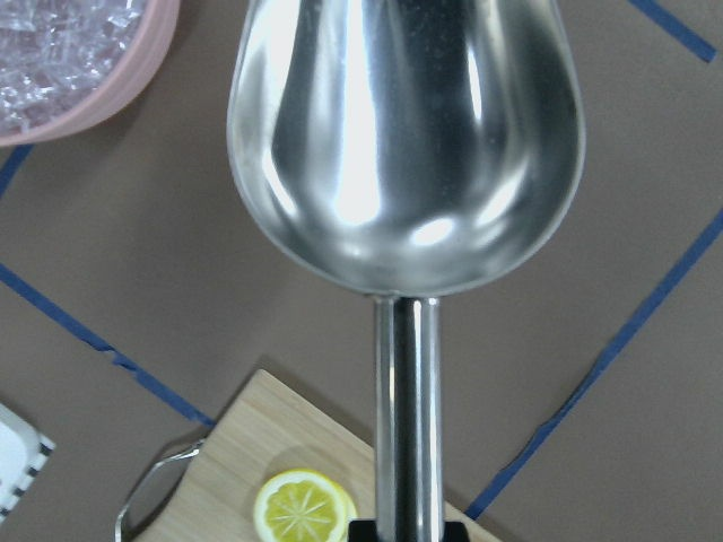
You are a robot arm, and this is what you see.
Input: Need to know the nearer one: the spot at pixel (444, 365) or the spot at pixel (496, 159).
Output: The spot at pixel (496, 159)
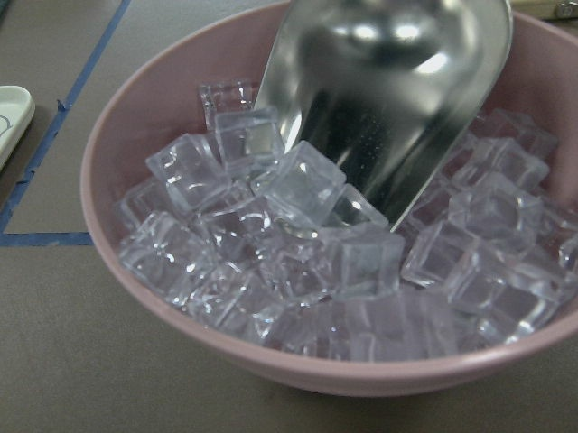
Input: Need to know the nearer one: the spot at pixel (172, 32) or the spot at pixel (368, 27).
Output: The spot at pixel (368, 27)
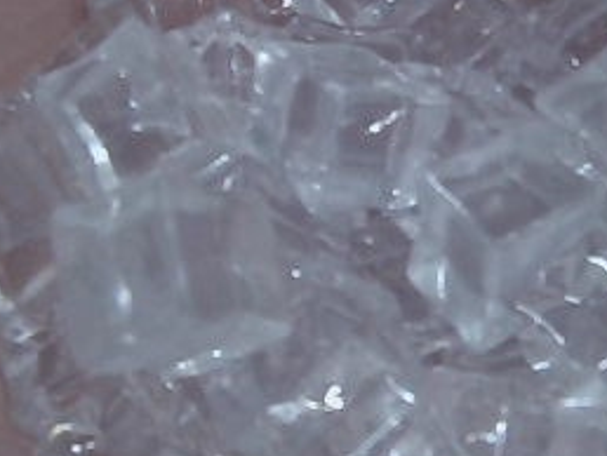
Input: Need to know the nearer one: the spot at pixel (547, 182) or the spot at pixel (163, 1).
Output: The spot at pixel (547, 182)
